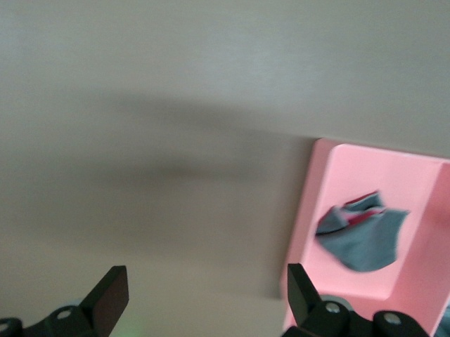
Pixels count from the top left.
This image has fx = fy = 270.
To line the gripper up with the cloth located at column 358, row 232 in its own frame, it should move 23.4 cm to the right and 7.7 cm down.
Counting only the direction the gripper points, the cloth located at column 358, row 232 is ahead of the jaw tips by 27.7 cm.
